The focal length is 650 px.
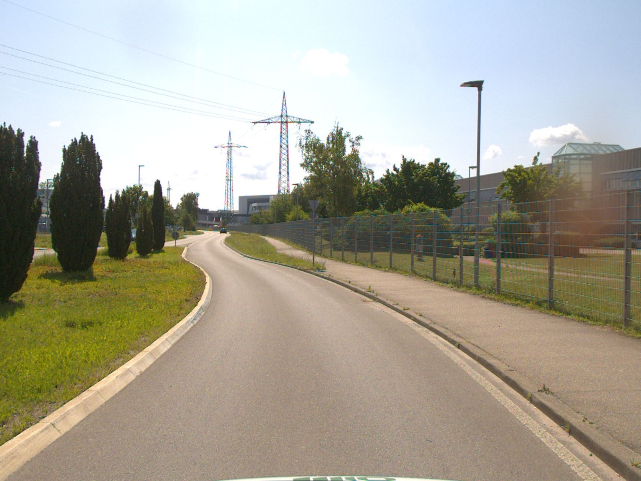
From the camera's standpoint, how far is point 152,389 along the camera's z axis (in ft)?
21.0

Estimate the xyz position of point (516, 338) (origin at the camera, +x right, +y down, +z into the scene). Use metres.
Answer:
(2.83, 1.35, 9.40)

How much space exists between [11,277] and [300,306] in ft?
19.1

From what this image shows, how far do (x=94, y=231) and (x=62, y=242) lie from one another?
0.94 metres

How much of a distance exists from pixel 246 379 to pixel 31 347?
2.82 meters

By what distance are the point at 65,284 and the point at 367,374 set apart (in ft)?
36.9

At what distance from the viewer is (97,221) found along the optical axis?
61.9 feet

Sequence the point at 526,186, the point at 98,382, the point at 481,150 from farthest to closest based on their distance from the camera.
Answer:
the point at 526,186, the point at 481,150, the point at 98,382

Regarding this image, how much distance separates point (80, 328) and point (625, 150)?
72.1 m

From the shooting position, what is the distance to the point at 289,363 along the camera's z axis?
787 cm

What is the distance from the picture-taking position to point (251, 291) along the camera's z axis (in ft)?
57.3

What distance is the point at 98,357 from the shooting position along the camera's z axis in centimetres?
750

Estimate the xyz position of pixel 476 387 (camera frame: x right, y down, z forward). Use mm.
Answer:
(1646, 1473, 6852)

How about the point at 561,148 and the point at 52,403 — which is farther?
the point at 561,148

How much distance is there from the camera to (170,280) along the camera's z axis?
59.2 ft

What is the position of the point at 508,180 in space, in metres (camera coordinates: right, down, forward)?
(10.92, -3.31, 37.66)

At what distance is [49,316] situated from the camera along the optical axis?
34.9 feet

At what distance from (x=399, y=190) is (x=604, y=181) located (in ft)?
91.1

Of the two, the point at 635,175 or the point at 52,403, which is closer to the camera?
the point at 52,403

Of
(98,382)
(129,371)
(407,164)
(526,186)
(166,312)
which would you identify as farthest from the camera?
(407,164)

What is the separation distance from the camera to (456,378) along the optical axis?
23.7 ft

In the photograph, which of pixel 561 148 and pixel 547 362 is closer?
pixel 547 362

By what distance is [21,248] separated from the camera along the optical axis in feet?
39.2
